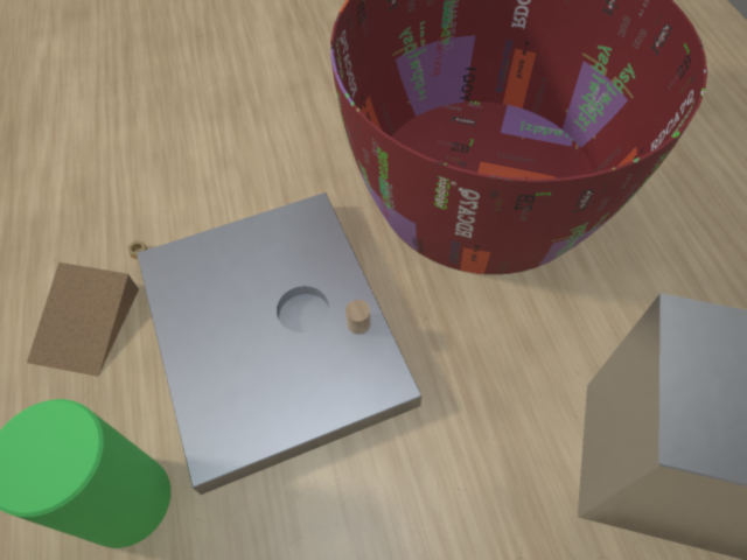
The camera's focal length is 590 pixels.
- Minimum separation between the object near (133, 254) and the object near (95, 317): 19 millimetres
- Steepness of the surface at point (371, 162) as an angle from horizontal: 83°
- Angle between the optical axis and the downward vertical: 31°
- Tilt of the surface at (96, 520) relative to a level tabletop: 90°
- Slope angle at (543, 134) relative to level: 0°
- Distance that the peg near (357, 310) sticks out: 15 millimetres
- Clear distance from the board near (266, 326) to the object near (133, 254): 6 millimetres
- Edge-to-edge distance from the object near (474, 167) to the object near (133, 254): 136 millimetres
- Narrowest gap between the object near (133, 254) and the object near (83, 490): 119 millimetres
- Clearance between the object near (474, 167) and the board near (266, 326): 24 millimetres
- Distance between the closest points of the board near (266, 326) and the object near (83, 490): 12 millimetres
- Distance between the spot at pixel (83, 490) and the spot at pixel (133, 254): 174 millimetres
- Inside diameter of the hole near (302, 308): 28 millimetres
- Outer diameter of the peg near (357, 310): 13 millimetres
